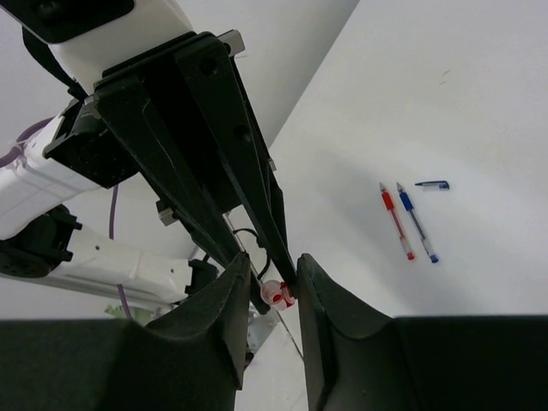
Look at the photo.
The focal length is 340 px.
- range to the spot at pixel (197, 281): 58.0 cm
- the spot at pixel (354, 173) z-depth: 58.2 cm
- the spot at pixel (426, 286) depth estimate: 41.7 cm
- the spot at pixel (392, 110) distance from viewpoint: 56.2 cm
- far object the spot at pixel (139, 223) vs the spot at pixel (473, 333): The spot at pixel (139, 223)
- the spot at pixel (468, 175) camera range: 42.3 cm
